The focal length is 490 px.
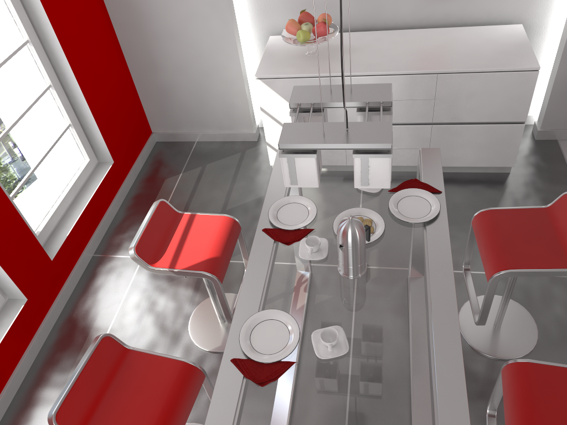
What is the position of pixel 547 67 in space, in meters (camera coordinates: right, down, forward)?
(1.98, -1.09, 3.69)

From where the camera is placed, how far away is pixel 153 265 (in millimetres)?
2391

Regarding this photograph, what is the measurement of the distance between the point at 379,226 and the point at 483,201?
175 cm

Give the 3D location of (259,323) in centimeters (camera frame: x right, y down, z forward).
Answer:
(-9, 40, 178)

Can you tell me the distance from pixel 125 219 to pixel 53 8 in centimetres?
153

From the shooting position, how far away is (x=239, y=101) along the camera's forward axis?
13.4 feet

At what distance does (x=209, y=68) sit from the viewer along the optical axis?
390 centimetres

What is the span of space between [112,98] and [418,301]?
9.71ft

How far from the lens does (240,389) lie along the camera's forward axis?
1606 millimetres

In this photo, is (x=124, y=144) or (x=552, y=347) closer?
(x=552, y=347)

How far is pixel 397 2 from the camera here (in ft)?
11.6

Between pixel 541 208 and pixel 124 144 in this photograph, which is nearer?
pixel 541 208

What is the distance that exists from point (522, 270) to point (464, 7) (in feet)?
7.18

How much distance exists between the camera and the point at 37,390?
281 cm

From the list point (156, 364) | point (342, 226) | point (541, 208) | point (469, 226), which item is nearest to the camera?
point (342, 226)

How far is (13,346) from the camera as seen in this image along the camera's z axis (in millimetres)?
2814

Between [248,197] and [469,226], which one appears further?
[248,197]

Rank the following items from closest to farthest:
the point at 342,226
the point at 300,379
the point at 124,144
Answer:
the point at 300,379 → the point at 342,226 → the point at 124,144

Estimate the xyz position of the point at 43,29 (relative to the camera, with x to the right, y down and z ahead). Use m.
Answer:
(-1.51, -1.16, 3.10)

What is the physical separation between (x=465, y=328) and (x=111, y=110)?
2.93 m

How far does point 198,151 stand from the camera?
4.31m

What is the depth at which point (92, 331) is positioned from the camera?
10.1 feet

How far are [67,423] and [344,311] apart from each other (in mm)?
1102
